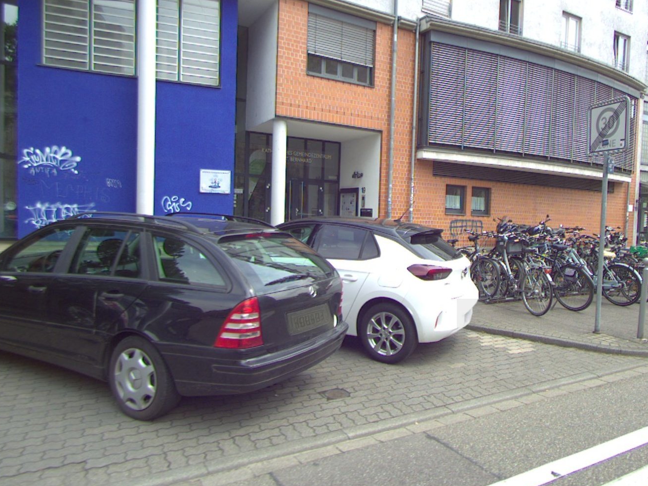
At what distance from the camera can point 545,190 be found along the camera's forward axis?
1949cm

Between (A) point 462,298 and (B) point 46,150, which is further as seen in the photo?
(B) point 46,150

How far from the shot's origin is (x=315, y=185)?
19966 mm

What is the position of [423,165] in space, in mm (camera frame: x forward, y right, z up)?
(16457, 3415, 2560)

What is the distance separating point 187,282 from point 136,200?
32.7ft

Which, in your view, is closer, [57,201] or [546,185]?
[57,201]

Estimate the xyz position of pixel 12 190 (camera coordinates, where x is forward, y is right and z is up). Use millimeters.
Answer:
(13769, -8368, 1362)

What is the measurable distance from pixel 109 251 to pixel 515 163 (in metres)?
16.5

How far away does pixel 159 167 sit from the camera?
522 inches

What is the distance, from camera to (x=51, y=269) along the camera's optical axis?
428 cm

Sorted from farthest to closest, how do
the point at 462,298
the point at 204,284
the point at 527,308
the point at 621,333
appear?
the point at 527,308 > the point at 621,333 > the point at 462,298 > the point at 204,284

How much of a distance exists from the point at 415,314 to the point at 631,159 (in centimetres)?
2255

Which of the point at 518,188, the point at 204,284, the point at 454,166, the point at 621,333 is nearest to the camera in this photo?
the point at 204,284

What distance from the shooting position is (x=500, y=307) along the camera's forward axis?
24.7ft

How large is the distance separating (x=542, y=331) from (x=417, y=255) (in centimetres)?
229

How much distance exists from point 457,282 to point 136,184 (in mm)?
9689

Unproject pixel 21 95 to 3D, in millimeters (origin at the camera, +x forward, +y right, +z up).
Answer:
(12284, -7273, 3442)

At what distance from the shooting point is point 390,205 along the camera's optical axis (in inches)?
627

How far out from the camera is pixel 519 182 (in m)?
18.7

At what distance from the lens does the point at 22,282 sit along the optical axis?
4161 mm

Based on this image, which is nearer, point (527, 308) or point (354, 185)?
point (527, 308)

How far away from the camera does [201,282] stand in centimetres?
346

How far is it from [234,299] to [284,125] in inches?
519
